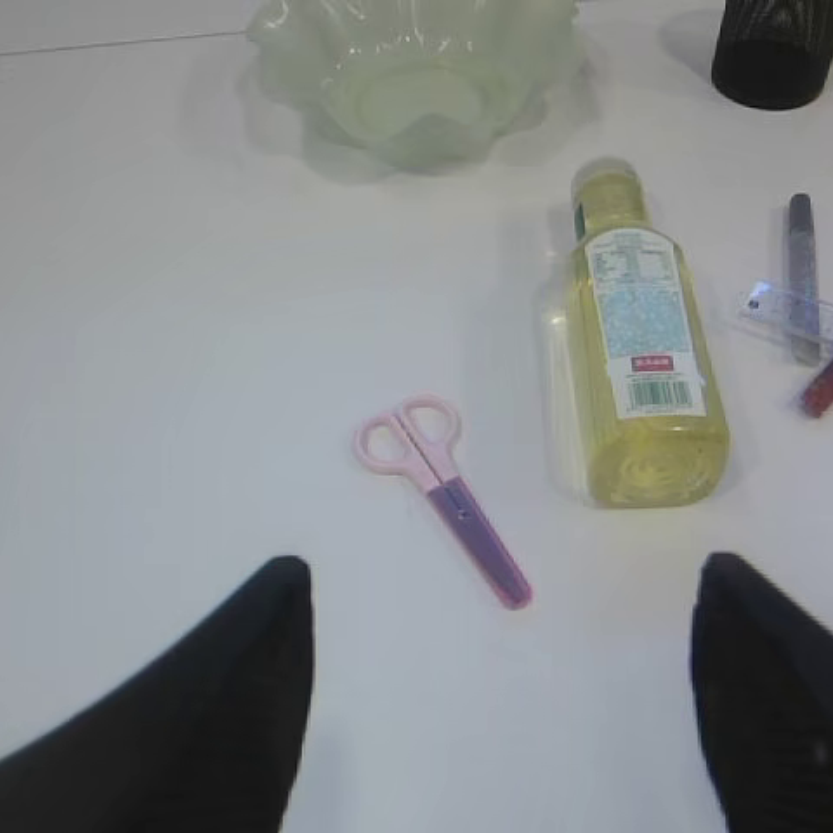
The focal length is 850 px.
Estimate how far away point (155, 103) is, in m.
0.611
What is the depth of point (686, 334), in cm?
38.9
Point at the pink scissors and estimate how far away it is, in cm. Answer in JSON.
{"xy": [426, 460], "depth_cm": 41.9}
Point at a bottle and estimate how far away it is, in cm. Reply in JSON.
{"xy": [653, 429], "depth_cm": 35.8}
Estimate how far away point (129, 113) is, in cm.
60.3
